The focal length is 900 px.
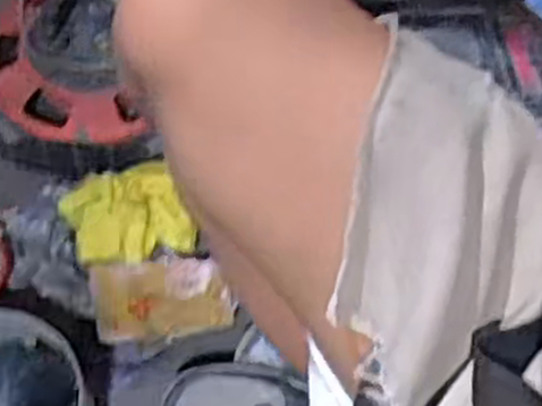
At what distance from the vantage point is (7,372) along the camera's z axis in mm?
707

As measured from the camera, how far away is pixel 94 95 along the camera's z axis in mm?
793

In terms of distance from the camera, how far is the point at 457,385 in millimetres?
402

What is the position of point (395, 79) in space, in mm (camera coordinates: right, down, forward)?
(56, -56, 409)

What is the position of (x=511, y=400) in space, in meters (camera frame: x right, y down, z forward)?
(0.099, 0.082, 0.377)

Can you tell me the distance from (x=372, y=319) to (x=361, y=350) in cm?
2.5

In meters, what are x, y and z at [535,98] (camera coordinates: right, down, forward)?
(0.201, -0.080, 0.693)

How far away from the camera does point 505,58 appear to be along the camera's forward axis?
699 mm

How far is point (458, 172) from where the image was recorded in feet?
1.32

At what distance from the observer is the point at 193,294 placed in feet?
2.48

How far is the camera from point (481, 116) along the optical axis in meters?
0.41

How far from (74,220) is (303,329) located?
1.163 ft

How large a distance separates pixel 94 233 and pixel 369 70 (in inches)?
16.39

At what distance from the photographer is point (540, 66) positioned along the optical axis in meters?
0.71

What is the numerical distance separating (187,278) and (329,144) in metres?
0.38

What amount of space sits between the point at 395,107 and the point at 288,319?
13.6 cm

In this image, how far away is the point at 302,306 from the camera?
457 mm
